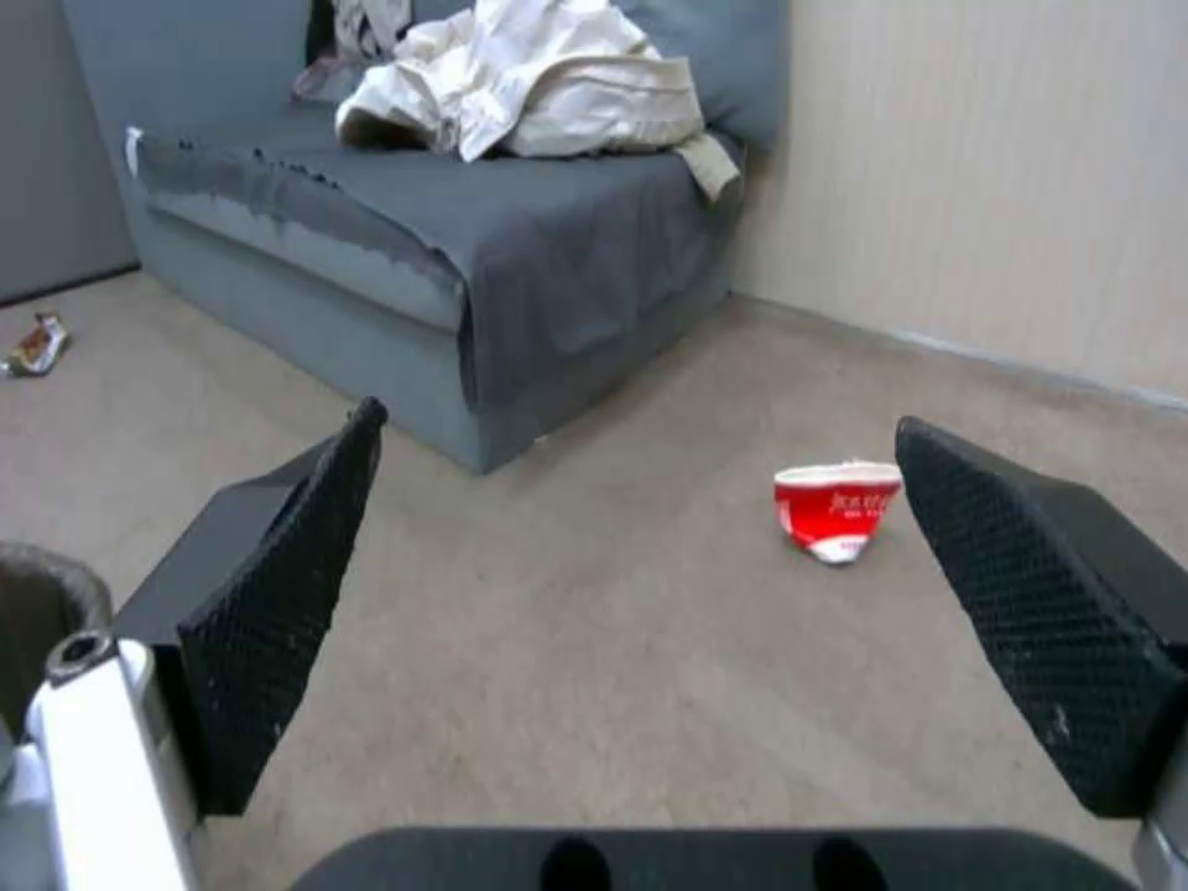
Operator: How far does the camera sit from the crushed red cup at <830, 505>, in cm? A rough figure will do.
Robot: about 70 cm
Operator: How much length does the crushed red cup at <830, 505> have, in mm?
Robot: about 127 mm
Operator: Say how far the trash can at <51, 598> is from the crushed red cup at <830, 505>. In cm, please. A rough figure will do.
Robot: about 68 cm
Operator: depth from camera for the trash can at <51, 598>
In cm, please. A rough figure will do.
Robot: about 33 cm
